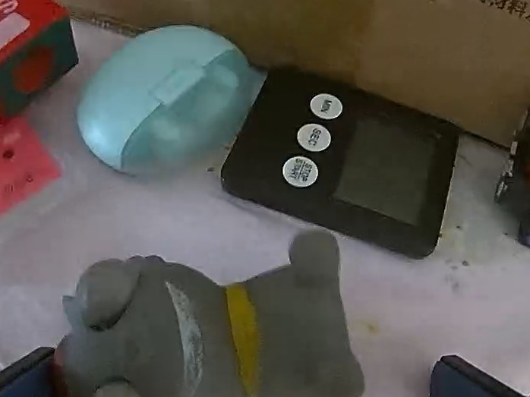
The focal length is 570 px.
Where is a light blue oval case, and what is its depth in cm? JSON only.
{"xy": [170, 97], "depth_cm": 16.5}
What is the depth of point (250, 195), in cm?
16.9
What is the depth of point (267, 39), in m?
0.183
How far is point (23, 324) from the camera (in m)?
0.153
